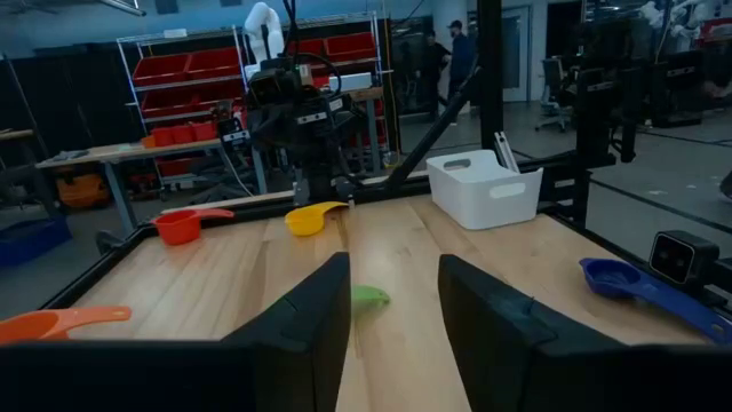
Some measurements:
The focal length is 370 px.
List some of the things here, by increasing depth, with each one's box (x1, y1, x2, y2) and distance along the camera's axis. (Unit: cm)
- orange measuring scoop: [0, 306, 132, 344], 38.2 cm
- blue measuring scoop: [580, 259, 732, 344], 39.8 cm
- white plastic basket: [427, 150, 543, 230], 55.0 cm
- red measuring scoop: [152, 208, 234, 246], 66.4 cm
- red storage bin: [152, 127, 175, 146], 275.3 cm
- red storage bin: [170, 125, 196, 144], 276.2 cm
- blue plastic bin: [0, 217, 72, 267], 294.5 cm
- red storage bin: [133, 54, 190, 87], 376.5 cm
- red storage bin: [186, 48, 240, 80], 385.0 cm
- red storage bin: [141, 89, 194, 118], 386.3 cm
- red storage bin: [193, 80, 244, 111], 389.4 cm
- red storage bin: [325, 32, 376, 62], 391.7 cm
- red storage bin: [157, 158, 196, 176], 403.7 cm

